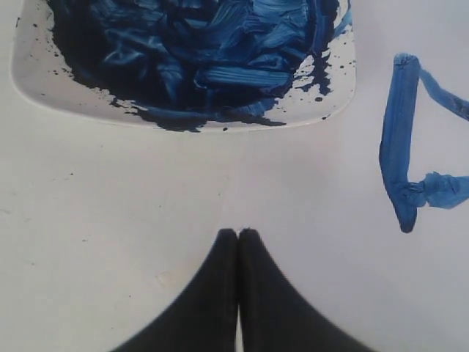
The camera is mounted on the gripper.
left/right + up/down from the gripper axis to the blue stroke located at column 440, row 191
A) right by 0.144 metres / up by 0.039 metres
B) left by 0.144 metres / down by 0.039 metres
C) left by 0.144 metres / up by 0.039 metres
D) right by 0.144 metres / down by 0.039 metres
D) right by 0.144 metres / down by 0.039 metres
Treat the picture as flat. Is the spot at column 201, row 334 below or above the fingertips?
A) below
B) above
A) below
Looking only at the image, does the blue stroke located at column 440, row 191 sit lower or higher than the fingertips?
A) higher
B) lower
A) higher
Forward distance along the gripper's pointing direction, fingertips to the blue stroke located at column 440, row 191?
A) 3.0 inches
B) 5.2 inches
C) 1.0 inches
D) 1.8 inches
B) 5.2 inches
